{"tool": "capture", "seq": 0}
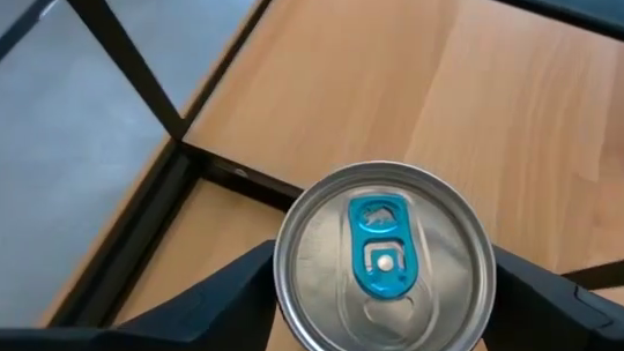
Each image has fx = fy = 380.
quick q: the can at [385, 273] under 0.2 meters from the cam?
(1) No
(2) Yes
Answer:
(2)
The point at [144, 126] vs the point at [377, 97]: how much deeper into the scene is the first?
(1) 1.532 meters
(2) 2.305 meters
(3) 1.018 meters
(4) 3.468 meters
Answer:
(3)
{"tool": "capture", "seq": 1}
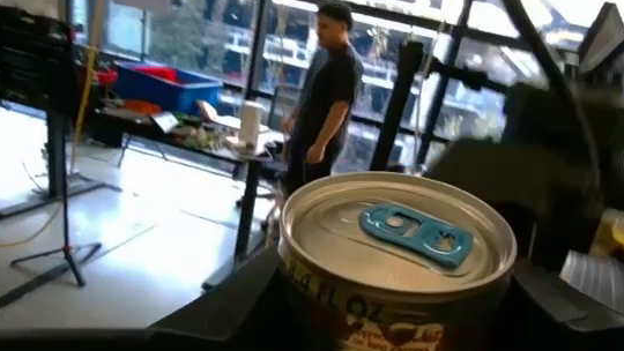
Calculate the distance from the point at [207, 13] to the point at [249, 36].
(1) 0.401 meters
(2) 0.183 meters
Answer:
(1)
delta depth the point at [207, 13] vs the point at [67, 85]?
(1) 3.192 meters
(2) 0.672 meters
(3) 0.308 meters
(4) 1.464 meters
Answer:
(4)
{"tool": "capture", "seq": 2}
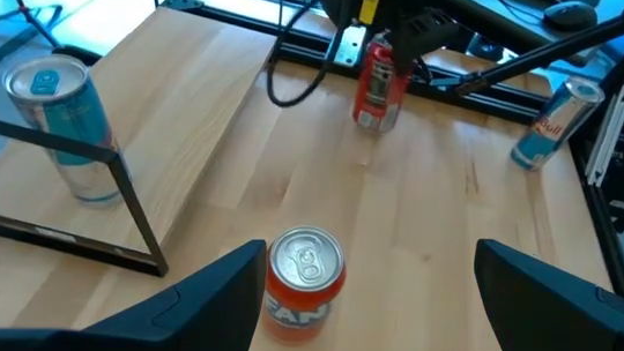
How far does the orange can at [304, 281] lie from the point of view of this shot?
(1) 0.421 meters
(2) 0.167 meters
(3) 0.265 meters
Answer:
(3)
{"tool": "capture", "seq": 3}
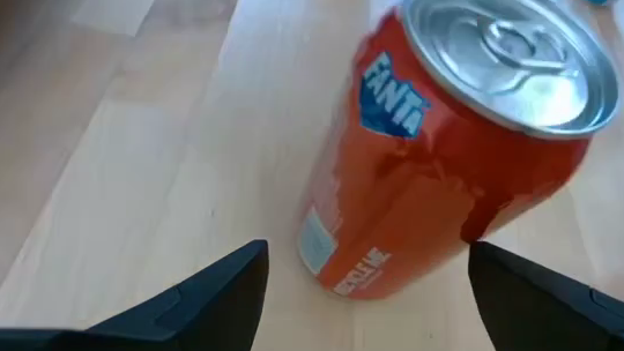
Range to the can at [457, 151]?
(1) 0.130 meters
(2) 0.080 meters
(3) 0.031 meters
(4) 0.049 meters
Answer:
(2)
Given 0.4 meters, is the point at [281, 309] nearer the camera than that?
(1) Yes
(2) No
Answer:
(1)
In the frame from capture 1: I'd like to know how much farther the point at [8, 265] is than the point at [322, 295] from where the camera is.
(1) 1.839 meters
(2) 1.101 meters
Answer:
(1)
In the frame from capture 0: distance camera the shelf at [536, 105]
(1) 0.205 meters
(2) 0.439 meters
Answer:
(1)
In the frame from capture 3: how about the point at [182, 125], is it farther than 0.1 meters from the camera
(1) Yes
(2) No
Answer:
(1)
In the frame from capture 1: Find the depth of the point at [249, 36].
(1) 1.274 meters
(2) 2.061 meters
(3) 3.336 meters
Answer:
(3)
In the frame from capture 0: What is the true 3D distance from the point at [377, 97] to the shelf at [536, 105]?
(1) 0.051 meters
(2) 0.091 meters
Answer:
(2)
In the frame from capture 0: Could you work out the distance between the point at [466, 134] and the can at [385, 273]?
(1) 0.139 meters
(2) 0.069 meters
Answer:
(1)
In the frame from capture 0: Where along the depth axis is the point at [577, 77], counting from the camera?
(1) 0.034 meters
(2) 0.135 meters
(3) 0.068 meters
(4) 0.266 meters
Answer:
(4)
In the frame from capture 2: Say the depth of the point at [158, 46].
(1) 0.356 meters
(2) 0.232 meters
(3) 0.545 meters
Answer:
(3)
